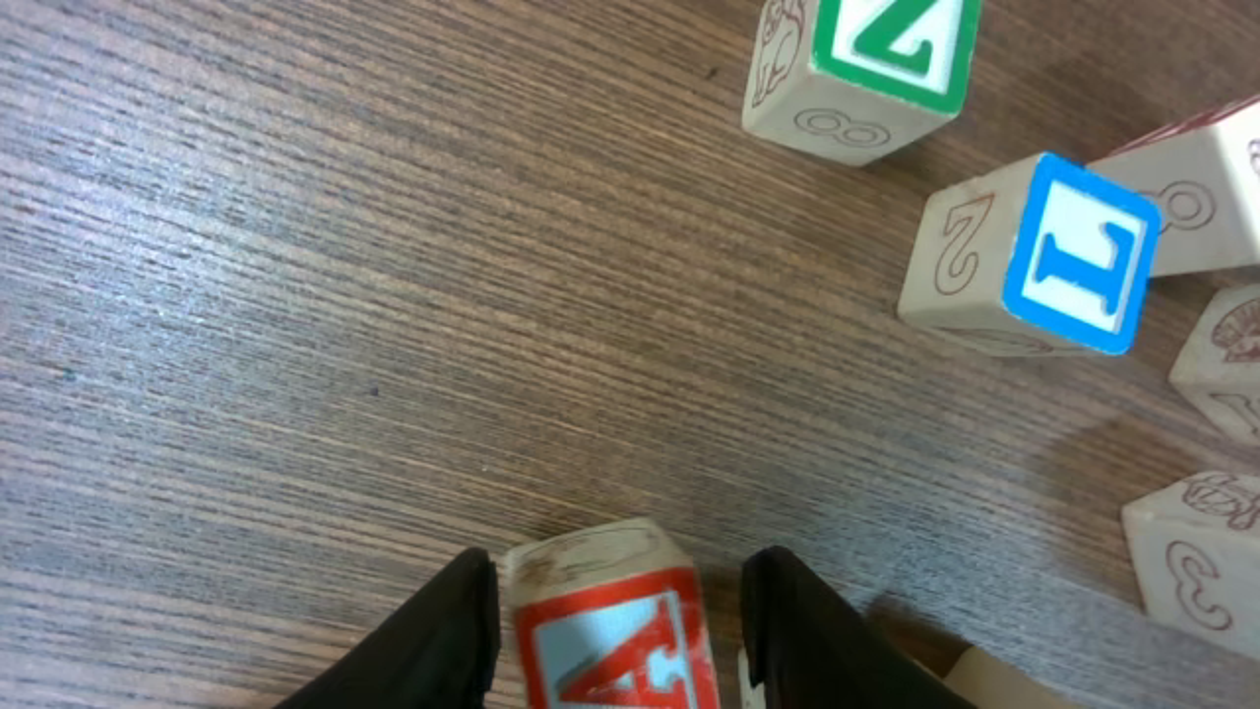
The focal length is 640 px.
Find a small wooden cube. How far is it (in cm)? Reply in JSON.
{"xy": [1192, 530], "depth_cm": 14.1}
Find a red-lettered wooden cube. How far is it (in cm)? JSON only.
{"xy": [605, 607], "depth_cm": 9.5}
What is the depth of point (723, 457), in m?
0.139
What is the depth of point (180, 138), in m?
0.119
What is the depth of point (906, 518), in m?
0.148
